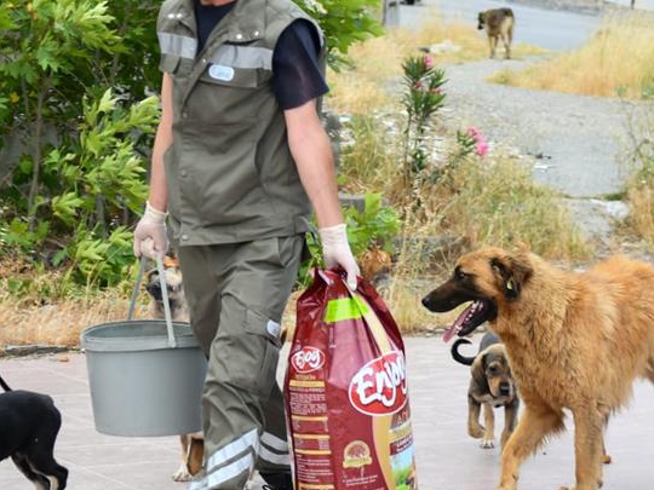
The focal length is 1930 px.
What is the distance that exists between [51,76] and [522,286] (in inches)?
212

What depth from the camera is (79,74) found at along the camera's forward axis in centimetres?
1242

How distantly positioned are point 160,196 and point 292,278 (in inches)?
26.6

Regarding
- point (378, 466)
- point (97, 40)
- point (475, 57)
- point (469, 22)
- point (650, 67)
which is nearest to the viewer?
point (378, 466)

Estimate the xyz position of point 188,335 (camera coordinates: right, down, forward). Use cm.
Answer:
(-49, 32, 683)

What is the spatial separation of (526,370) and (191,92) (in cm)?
193

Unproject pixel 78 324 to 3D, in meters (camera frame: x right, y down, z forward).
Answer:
(-1.42, 0.46, 11.02)

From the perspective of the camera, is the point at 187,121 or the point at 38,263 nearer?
the point at 187,121

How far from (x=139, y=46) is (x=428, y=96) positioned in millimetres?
2432

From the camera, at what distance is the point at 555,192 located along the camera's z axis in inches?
591

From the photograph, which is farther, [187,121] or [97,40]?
[97,40]

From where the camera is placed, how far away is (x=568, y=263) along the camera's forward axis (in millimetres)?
14005

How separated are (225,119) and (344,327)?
2.55 feet

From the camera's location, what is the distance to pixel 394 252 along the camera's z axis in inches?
520

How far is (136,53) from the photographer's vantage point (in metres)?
12.4

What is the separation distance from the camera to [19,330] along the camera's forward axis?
10904 millimetres

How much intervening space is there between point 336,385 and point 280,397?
0.59 meters

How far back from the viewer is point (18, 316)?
11125mm

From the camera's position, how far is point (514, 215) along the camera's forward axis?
14.2 metres

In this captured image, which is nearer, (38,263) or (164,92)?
(164,92)

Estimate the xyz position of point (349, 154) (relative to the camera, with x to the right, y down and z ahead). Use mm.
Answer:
(167, -677, 14404)

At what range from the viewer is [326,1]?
39.7ft

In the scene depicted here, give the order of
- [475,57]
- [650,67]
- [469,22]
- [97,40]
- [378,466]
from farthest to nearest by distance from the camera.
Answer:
[469,22]
[475,57]
[650,67]
[97,40]
[378,466]
